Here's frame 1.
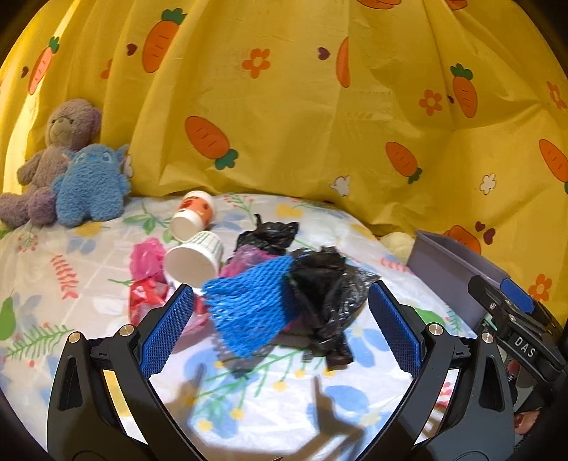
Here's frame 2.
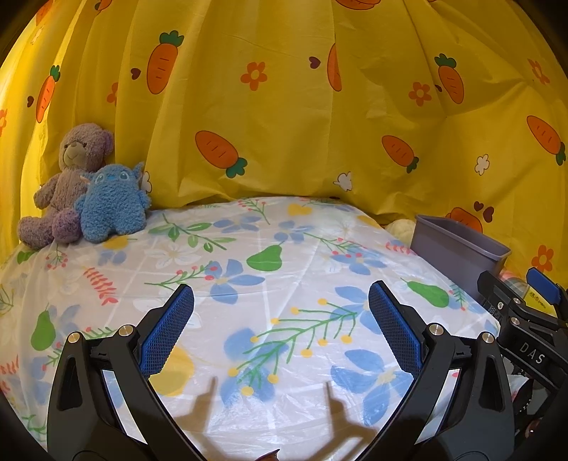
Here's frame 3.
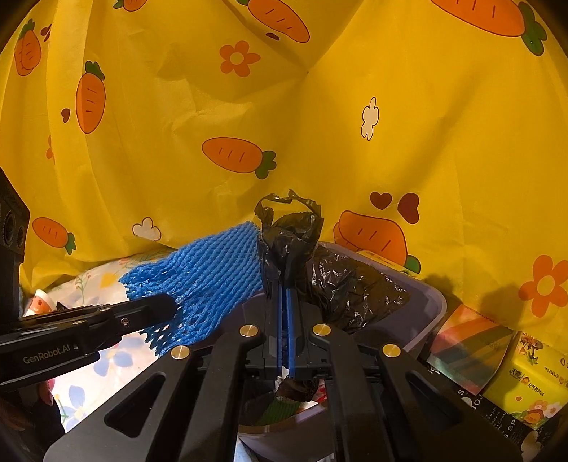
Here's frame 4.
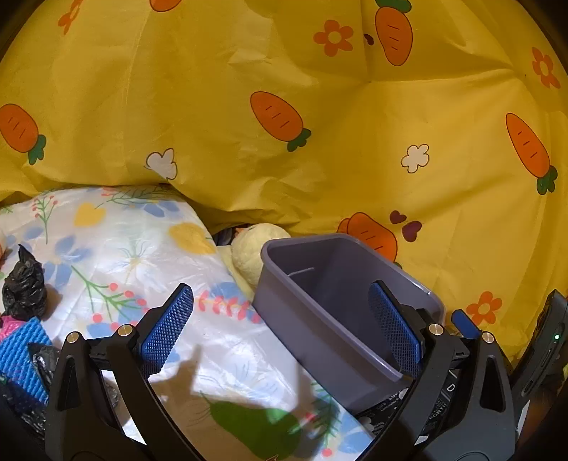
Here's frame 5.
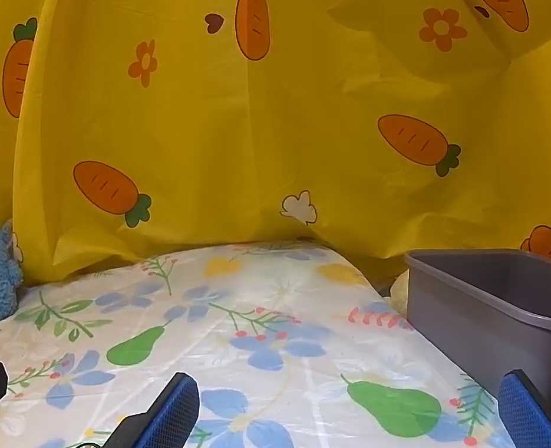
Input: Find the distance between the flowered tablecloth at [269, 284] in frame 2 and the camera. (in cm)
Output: 31.1 centimeters
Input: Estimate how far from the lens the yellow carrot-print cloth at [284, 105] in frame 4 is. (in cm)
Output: 39.6 centimeters
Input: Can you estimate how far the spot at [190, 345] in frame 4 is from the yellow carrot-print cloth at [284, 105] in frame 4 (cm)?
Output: 44.2 centimeters
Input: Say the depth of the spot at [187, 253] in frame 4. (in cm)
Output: 27.7 centimeters
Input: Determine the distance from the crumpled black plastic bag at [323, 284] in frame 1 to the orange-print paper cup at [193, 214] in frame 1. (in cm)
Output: 24.8 centimeters
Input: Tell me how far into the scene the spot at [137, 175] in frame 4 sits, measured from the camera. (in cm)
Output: 29.3 centimeters
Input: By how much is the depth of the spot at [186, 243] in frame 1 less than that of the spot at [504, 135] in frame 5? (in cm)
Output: 33.5 centimeters
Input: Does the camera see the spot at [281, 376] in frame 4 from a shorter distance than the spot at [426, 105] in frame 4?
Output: Yep
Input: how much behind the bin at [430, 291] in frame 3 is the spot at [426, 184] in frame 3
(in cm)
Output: 7.9 centimeters
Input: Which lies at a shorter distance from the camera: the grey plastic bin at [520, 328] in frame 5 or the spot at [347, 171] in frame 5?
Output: The grey plastic bin at [520, 328] in frame 5
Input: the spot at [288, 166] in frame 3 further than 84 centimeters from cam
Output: Nope
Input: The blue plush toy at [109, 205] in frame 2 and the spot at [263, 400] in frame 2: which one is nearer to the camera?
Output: The spot at [263, 400] in frame 2
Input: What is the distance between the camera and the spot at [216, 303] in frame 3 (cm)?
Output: 15.1 centimeters
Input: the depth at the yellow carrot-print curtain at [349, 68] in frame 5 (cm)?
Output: 60.3 centimeters
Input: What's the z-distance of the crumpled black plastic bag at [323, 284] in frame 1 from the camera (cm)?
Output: 16.8 centimeters
